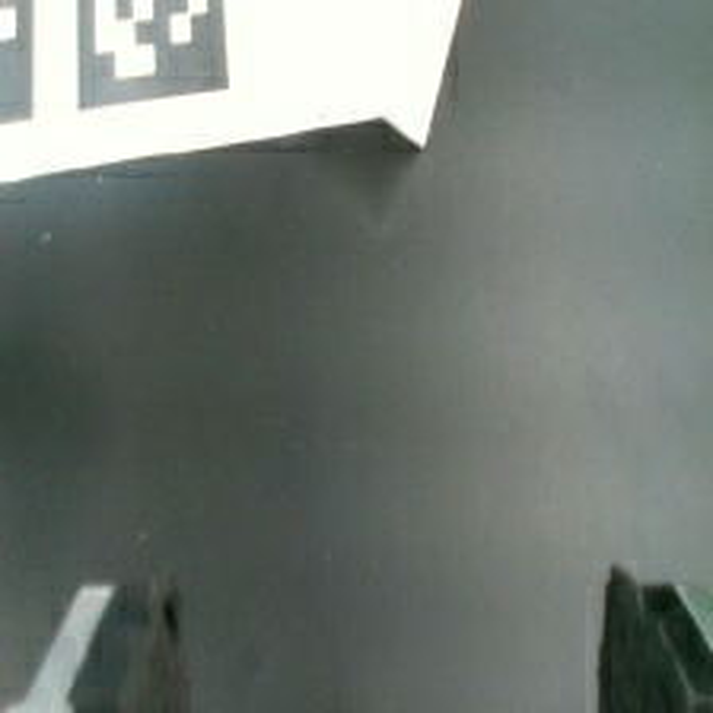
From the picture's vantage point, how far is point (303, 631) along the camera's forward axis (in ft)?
0.474

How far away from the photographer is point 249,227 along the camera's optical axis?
0.534 feet

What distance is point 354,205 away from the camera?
0.168m

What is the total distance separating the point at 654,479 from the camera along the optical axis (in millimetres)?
162

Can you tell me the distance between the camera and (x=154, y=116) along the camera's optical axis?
16.5 cm

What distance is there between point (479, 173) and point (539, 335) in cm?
3.7

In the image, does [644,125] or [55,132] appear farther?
[644,125]

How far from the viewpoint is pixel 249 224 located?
0.535 ft

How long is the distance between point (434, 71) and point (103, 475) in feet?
0.425

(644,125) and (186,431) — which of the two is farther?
(644,125)

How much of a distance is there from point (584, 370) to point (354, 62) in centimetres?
9.7

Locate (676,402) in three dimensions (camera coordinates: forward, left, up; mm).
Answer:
(167, -104, -10)

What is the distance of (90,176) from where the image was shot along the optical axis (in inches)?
6.32

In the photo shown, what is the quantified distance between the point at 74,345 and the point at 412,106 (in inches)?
4.56

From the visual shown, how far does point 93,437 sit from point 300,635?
69 mm

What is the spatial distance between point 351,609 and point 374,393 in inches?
1.47

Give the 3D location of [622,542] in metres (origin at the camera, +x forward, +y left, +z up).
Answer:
(0.158, -0.082, -0.034)

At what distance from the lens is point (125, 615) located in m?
0.073

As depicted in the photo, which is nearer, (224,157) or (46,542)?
(46,542)

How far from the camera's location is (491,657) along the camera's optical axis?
5.85 inches

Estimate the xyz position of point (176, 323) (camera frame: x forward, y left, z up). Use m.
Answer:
(0.156, 0.057, 0.005)
